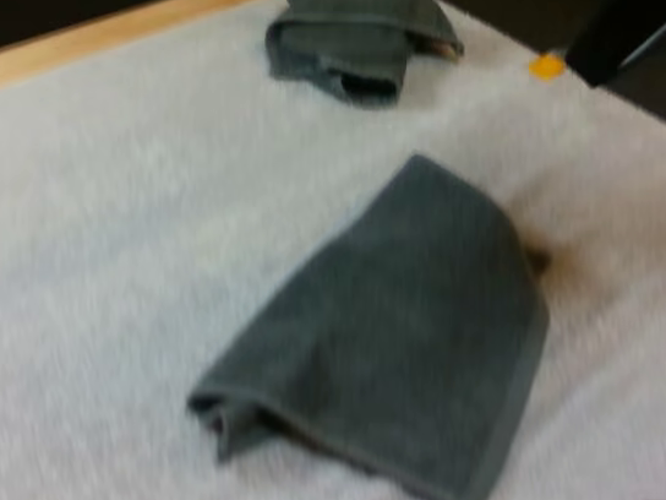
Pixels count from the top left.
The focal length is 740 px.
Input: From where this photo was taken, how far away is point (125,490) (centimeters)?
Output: Estimated at 38.9 cm.
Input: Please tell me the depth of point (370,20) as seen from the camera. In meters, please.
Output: About 0.657 m.
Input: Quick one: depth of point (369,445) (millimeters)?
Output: About 403 mm.
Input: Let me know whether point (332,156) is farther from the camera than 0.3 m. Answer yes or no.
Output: Yes.
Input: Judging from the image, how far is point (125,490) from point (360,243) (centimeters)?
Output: Straight line: 19.9 cm.
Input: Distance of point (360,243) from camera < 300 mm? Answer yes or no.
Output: No.
